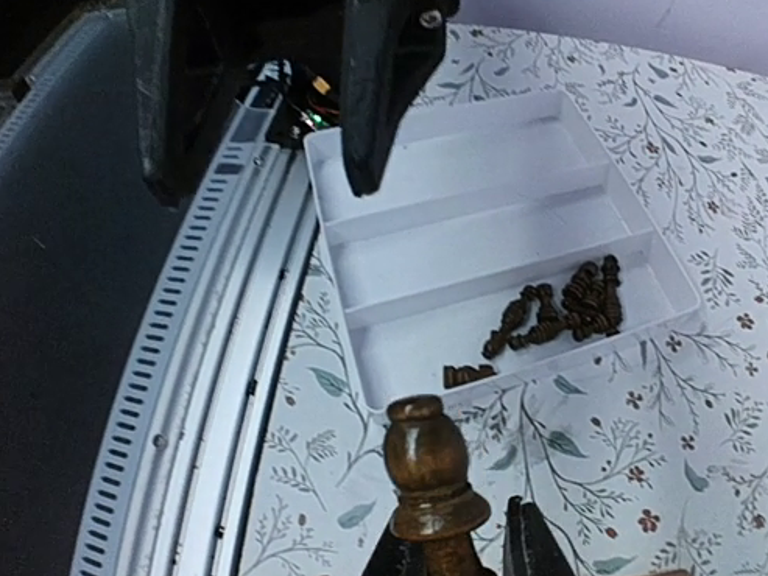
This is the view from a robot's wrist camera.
[request] need width of the tray
[reply] 0.268 meters
[request] Seen from the camera, which is farther off, the tray or the dark brown chessman at (443, 509)?
[reply] The tray
